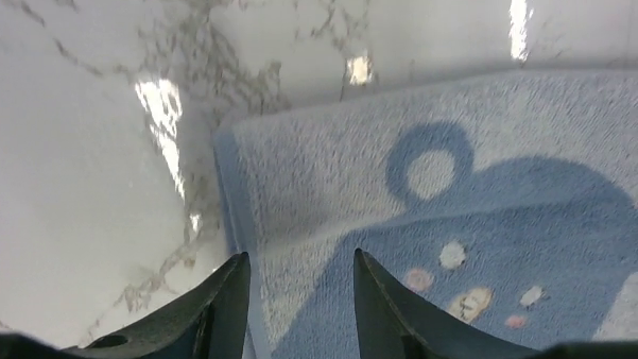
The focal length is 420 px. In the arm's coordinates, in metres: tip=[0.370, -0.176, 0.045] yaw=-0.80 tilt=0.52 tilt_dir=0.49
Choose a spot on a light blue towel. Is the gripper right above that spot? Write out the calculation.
Light blue towel: pixel (512, 167)
Going straight down, the gripper lands at: (290, 231)
Gap right in the image ≈ 0.094 m
Gap up in the image ≈ 0.024 m
Image right, in the arm's axes = (cos(yaw), sin(yaw)) = (cos(-0.80), sin(-0.80)) = (0.697, -0.717)
Image up, in the arm's axes = (-sin(yaw), cos(yaw)) = (0.717, 0.697)
Move = gap right × image right + gap up × image up = 0.094 × (0.697, -0.717) + 0.024 × (0.717, 0.697) = (0.083, -0.051) m
Target = tip + move = (0.370, -0.176) + (0.083, -0.051) = (0.453, -0.227) m
Length of the move = √(0.083² + (-0.051)²) = 0.097 m
Lined up (within 0.02 m)? 0.097 ≥ 0.02, so no
